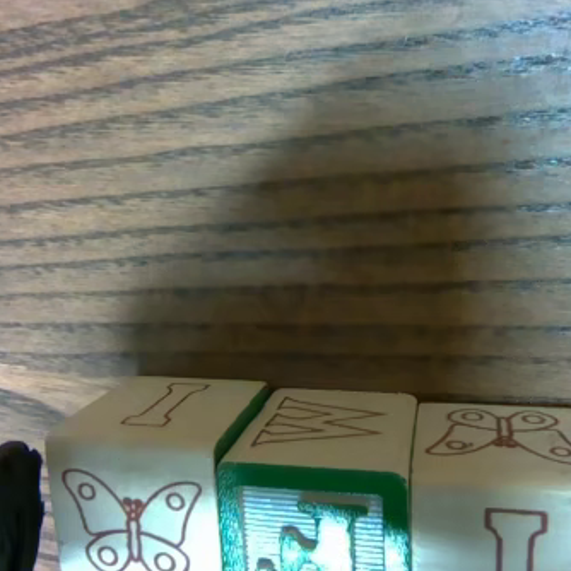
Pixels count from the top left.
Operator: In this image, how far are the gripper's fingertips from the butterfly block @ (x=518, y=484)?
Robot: My estimate: 3.3 cm.
